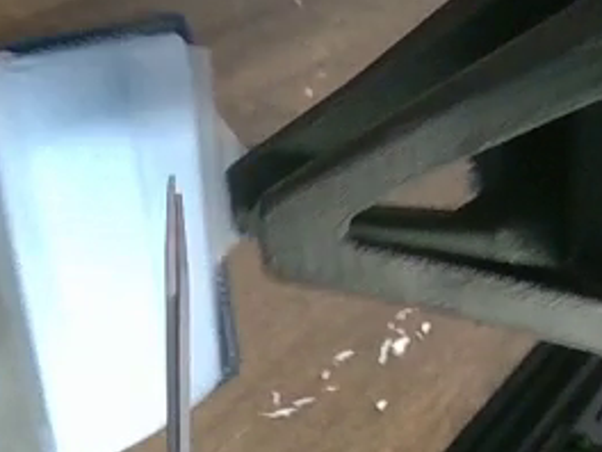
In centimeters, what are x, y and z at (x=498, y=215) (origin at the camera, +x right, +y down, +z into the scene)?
(3.9, -0.2, 18.8)

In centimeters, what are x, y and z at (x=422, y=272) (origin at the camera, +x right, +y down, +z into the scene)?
(2.1, 0.9, 16.4)

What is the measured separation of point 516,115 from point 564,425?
370mm

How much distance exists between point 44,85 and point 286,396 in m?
0.140

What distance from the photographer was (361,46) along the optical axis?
31.8 centimetres

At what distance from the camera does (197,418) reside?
0.255 meters

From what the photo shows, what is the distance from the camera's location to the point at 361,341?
32.9cm

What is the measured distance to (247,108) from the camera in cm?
26.8

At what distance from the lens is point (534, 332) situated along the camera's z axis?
16.9 cm

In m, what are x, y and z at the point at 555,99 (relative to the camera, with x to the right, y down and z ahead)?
(0.040, -0.020, 0.152)

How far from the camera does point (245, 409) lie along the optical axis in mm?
274

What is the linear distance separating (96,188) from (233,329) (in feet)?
0.246

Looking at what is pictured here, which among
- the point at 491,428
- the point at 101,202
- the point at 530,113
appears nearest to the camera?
the point at 530,113

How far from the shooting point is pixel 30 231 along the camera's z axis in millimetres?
192

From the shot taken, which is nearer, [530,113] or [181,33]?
[530,113]

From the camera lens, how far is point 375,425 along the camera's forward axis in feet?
1.120

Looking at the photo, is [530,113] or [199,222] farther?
[199,222]

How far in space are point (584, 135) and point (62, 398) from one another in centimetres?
12.2

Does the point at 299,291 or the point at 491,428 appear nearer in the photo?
the point at 299,291

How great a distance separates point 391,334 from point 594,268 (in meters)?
0.181

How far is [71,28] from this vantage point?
0.695 feet

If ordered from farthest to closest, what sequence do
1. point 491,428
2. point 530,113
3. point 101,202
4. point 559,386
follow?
point 559,386 > point 491,428 > point 101,202 > point 530,113

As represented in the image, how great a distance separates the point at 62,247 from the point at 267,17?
10.8cm
